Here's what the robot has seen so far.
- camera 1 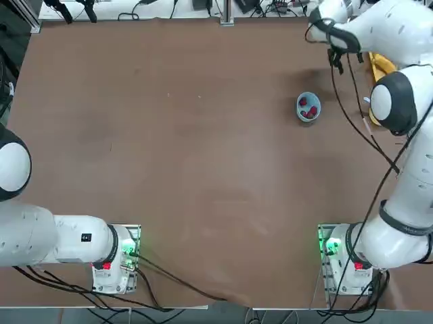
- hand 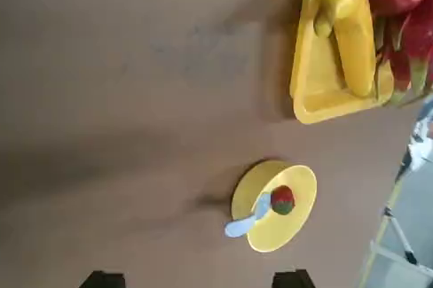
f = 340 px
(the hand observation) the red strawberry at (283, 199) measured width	32mm
